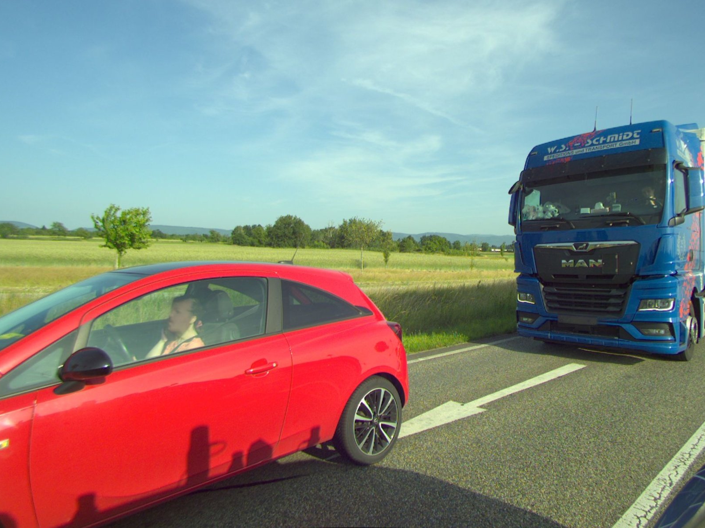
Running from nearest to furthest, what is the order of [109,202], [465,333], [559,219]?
1. [559,219]
2. [465,333]
3. [109,202]

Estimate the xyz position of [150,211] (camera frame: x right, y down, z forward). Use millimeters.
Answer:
(-11701, -2946, 25413)

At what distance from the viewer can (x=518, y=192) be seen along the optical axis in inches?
323

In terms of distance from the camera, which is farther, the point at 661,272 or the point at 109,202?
the point at 109,202

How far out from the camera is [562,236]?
7.14 meters

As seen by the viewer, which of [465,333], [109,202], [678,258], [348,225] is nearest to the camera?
[678,258]

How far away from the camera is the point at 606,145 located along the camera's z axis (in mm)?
6910

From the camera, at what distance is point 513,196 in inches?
322

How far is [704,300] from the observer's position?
290 inches

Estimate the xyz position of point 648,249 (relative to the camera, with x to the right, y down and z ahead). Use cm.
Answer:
(428, -20, 629)

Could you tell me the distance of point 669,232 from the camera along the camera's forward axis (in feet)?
20.2

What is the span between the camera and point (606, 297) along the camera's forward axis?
6696 mm

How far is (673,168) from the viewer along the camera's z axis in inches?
243

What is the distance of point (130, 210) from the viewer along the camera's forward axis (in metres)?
24.8

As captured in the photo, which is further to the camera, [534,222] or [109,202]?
[109,202]

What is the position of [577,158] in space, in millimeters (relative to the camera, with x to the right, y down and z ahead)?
(3735, -1686, 7196)

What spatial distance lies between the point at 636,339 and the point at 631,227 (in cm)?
160

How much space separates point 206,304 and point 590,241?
6190 millimetres

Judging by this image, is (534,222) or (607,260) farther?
(534,222)

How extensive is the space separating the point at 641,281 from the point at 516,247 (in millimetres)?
1977

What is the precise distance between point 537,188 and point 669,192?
1.94 meters

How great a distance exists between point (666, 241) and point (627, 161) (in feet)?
4.26

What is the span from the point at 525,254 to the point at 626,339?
198 centimetres
